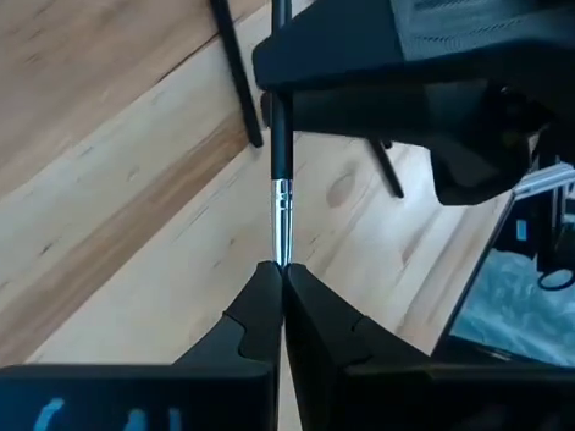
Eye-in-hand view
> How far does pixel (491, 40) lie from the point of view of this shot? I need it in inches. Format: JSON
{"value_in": 3.2}
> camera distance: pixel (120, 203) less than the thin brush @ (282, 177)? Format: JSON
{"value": false}
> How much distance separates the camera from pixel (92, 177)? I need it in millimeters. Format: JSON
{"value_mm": 124}
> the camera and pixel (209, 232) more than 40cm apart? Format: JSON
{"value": false}
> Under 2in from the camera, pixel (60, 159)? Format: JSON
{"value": false}
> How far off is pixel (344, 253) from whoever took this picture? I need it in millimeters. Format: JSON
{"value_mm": 250}
